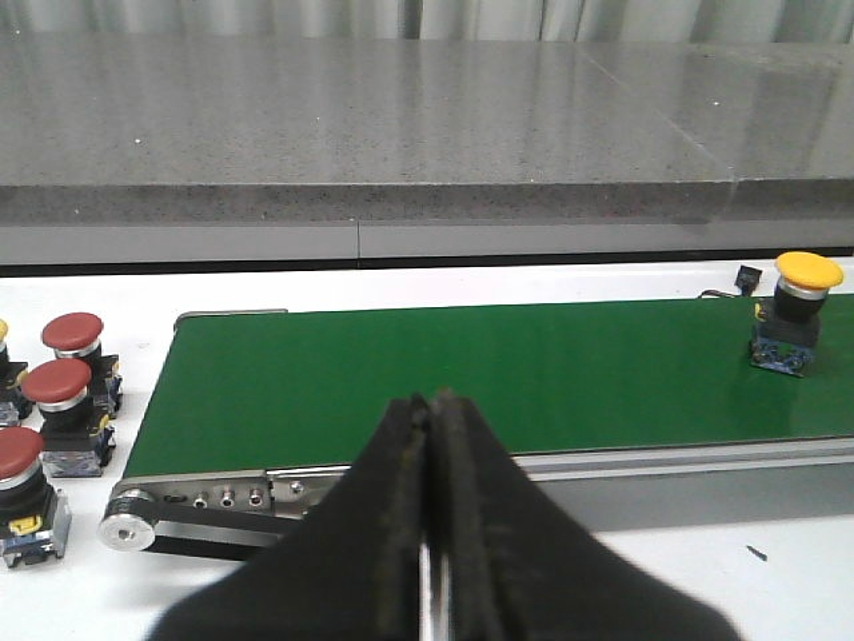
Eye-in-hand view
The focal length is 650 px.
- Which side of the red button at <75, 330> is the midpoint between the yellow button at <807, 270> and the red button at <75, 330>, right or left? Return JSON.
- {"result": "right"}
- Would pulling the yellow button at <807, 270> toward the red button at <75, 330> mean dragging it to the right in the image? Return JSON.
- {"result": "no"}
